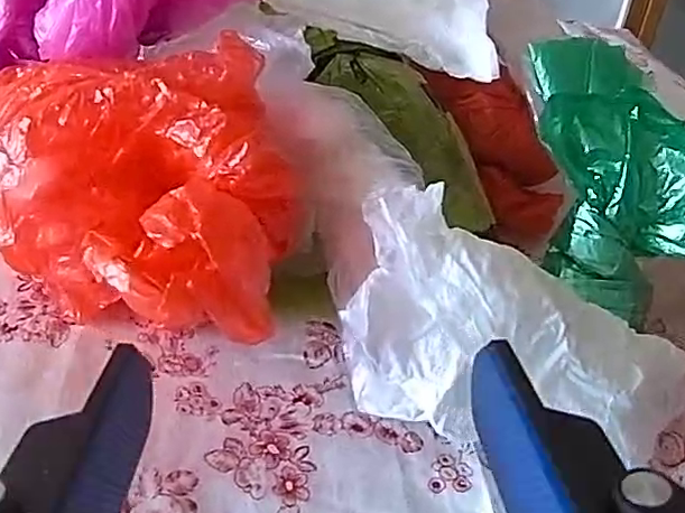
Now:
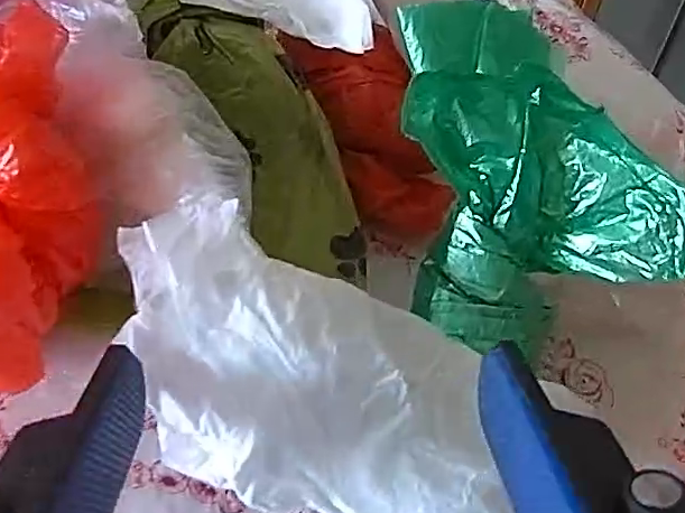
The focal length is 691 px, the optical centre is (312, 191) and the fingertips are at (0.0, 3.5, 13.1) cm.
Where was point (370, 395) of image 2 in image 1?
[538, 333]
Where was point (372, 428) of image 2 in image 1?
[538, 363]
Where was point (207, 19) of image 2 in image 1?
[359, 54]
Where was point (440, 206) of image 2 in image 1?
[551, 210]
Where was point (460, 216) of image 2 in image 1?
[579, 210]
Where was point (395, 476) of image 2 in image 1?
[554, 400]
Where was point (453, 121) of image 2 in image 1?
[575, 132]
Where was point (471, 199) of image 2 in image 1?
[589, 195]
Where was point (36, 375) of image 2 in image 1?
[268, 332]
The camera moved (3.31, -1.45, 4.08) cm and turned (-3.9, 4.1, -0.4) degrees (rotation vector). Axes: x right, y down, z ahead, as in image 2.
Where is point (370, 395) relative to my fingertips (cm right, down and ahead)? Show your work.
In image 1: (538, 333)
Lens distortion: too large to triangulate
Depth by eye ≈ 12.6 cm
Right of the camera ≈ 1.1 cm
Down from the camera ≈ 3.9 cm
Offset = (right, down, depth) − fingertips = (1.1, 3.9, 12.6) − (0.0, 3.5, 13.1) = (1.1, 0.4, -0.5) cm
If I closed now, would that point be between the fingertips? yes
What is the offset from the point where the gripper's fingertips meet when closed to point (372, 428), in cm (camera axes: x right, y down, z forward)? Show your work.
In image 1: (538, 363)
Lens distortion: noticeable, but triangulation still works here
With the camera's turn undone = (538, 363) rotated by (3.9, -4.1, 0.4) degrees = (481, 312)
Shift in y = 312 − 428 = -116 px
Pixels from centre = 312 − 191 = 121 px
Depth = (focal length × move down − pixels from centre × move ahead) ÷ shift = (691 × (-1.45) − 121 × 4.08) ÷ (-116) = (-1001.95 − 493.68) ÷ (-116) = -1495.63 ÷ (-116) = 12.9 cm
Right of the camera ≈ 1.2 cm
Down from the camera ≈ 4.6 cm
Offset = (right, down, depth) − fingertips = (1.2, 4.6, 12.9) − (0.0, 3.5, 13.1) = (1.2, 1.1, -0.2) cm
If I closed now, would that point be between the fingertips? maybe
